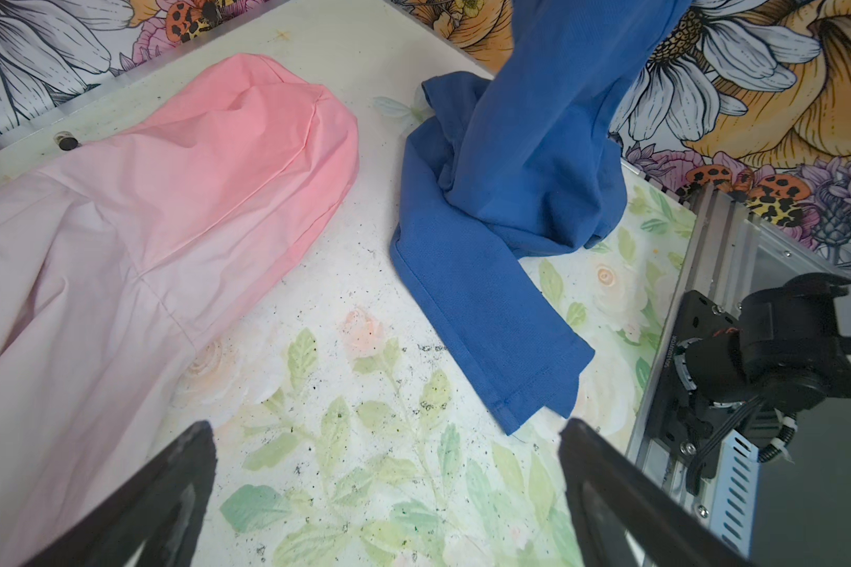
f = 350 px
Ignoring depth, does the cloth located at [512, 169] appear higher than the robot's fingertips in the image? Yes
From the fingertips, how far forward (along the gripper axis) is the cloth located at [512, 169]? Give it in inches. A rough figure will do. 11 in
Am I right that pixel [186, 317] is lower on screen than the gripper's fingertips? No
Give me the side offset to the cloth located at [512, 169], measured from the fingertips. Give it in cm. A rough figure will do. Right: 12 cm
